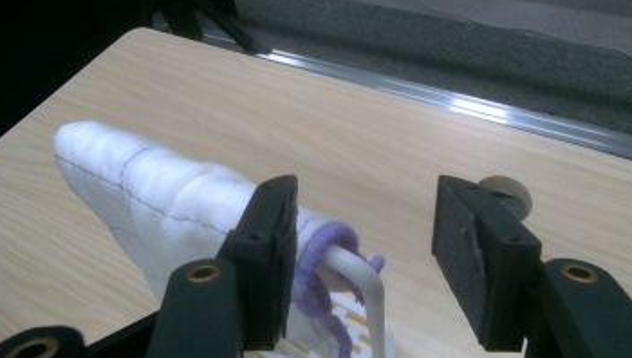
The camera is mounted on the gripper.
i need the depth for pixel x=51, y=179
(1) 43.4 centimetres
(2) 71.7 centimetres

(1) 43.4 centimetres

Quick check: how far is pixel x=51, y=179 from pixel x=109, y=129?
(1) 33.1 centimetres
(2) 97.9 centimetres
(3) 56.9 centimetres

(1) 33.1 centimetres

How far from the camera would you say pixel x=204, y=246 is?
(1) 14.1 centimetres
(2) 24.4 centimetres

(1) 14.1 centimetres

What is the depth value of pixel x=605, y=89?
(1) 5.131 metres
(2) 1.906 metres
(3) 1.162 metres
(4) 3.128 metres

(3) 1.162 metres

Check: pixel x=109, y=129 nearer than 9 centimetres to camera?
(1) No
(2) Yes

(1) No

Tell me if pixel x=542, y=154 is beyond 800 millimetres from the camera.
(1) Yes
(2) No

(2) No

